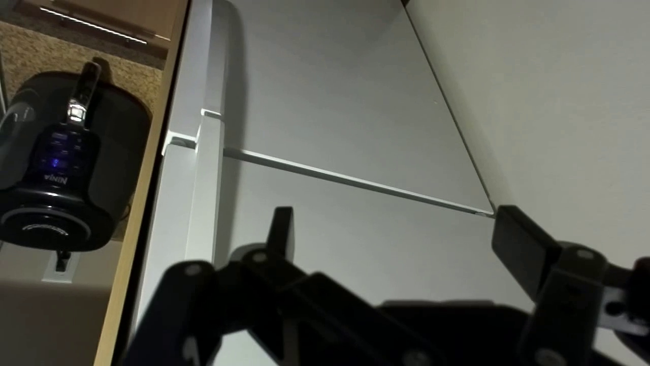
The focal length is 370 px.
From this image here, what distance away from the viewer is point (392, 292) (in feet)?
2.039

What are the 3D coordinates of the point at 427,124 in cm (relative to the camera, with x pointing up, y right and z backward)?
(16.2, 27.1, -101.2)

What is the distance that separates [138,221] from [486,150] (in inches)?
35.32

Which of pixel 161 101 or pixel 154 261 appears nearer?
pixel 154 261

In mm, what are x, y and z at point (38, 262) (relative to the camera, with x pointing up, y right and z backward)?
(-229, -844, -1089)

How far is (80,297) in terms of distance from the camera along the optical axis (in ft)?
3.609

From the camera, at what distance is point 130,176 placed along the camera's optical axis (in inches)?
30.91

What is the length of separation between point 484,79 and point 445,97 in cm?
12.4

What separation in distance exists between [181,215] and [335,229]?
256 millimetres

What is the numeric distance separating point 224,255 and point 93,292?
864 mm

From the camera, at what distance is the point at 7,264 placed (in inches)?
41.40

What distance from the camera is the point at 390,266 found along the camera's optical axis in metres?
0.652

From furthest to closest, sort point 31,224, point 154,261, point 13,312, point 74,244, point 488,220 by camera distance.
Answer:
point 13,312
point 488,220
point 74,244
point 31,224
point 154,261

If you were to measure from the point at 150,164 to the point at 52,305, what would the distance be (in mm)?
733

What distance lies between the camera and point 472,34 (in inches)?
47.62

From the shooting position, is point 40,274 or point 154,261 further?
point 40,274

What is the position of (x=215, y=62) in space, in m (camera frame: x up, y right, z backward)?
(0.207, -0.192, -0.636)

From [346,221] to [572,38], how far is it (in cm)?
74.8

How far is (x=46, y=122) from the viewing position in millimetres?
723

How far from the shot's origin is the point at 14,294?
102.6cm

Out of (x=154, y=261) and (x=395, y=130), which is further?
(x=395, y=130)

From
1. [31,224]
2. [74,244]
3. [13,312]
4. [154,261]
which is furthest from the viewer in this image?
[13,312]

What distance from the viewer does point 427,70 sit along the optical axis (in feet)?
4.080
